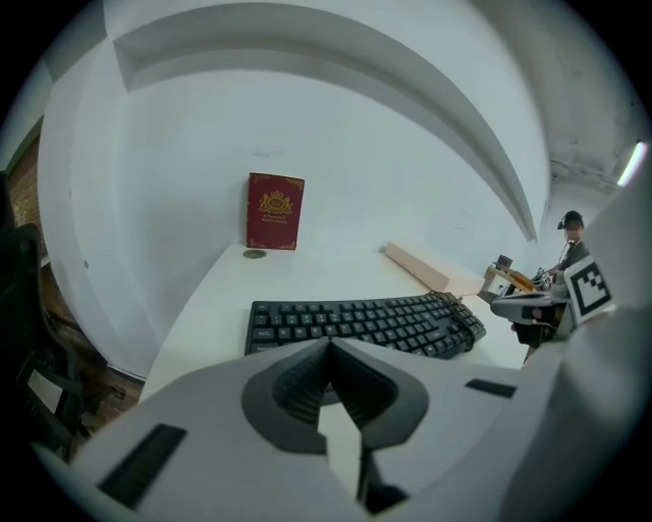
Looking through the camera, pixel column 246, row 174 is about 0.391m away.
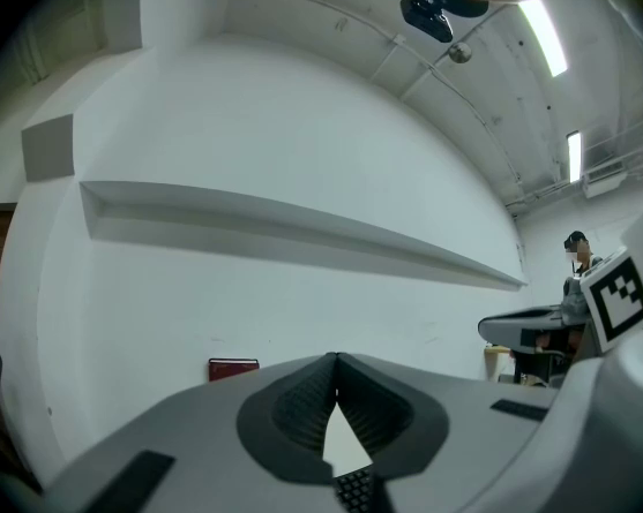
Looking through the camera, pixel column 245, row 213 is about 0.581m away.
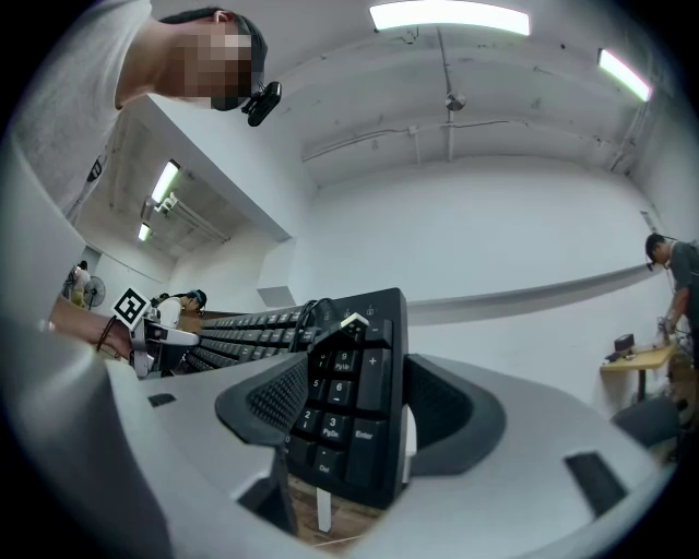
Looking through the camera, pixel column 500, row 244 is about 0.620m away.
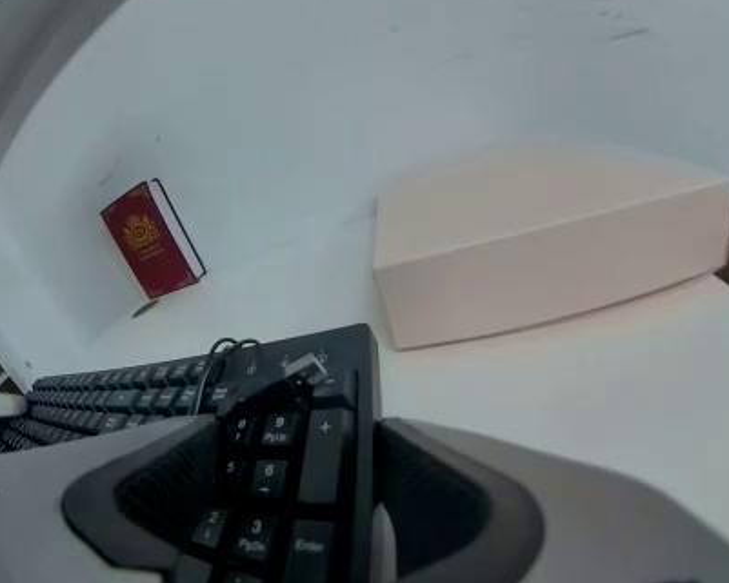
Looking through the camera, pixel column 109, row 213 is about 0.383m away.
